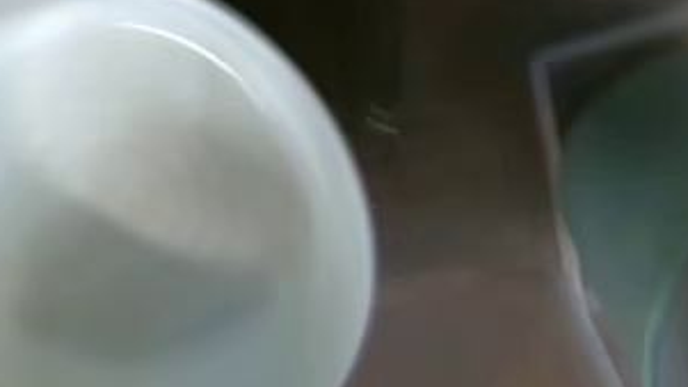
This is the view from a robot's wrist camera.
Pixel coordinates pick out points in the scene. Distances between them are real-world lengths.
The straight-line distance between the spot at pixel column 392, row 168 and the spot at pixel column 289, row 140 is 3.0 cm.
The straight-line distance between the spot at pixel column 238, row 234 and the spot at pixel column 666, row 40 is 12.3 cm.
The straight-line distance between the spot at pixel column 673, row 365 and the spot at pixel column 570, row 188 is 7.7 cm.
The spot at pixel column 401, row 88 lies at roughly 20.1 cm from the camera.
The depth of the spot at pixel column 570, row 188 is 19.3 cm.
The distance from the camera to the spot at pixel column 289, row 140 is 19.8 cm.
